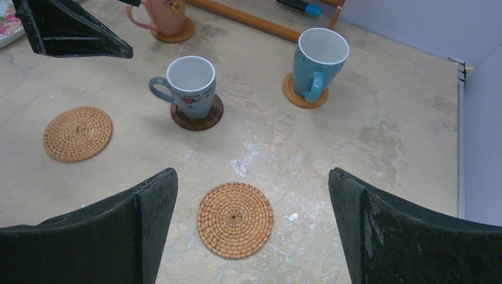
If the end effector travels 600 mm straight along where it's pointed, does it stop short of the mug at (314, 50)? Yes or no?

No

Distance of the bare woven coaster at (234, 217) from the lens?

364 mm

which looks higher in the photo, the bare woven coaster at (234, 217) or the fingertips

The fingertips

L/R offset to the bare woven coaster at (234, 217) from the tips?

Left: 28 mm

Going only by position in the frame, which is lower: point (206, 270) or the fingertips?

Point (206, 270)

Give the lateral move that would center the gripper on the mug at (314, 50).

Right: 102 mm

